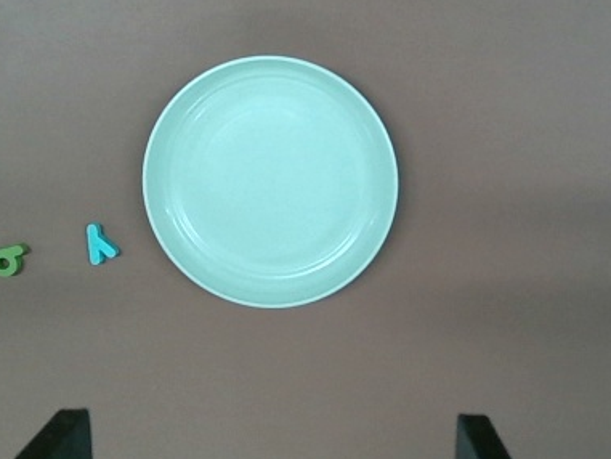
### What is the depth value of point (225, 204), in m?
0.508 meters

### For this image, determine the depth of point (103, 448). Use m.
0.580 meters

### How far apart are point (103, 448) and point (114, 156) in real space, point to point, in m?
0.271 meters

